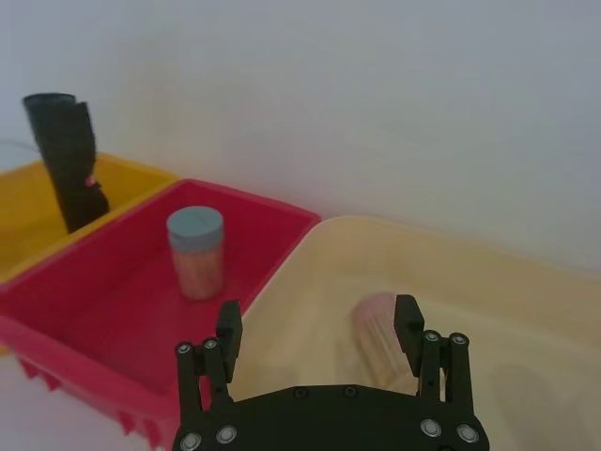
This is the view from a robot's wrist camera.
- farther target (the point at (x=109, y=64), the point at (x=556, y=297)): The point at (x=109, y=64)
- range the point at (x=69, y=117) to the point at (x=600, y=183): 49 cm
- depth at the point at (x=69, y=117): 35 cm
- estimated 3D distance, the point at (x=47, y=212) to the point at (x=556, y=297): 58 cm
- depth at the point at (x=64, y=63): 51 cm
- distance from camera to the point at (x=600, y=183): 32 cm
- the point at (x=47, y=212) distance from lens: 47 cm
